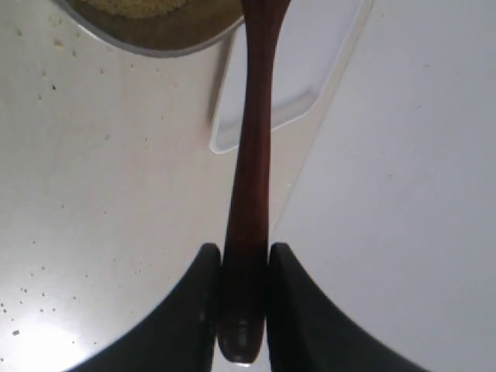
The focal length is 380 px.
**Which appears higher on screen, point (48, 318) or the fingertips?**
the fingertips

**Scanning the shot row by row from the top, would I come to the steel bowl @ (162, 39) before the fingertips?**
yes

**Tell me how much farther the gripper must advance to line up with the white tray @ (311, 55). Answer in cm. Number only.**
32.4

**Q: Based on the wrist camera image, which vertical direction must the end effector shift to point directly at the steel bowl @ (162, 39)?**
up

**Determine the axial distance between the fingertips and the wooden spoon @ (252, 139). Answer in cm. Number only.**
0.7

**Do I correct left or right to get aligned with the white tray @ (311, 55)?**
right

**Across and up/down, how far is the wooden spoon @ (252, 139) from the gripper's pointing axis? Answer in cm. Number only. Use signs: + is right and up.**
(+0.2, +4.1)

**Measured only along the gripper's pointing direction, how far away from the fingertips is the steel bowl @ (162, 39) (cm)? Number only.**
7.2

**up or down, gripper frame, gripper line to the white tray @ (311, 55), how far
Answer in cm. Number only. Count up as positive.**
+4.3

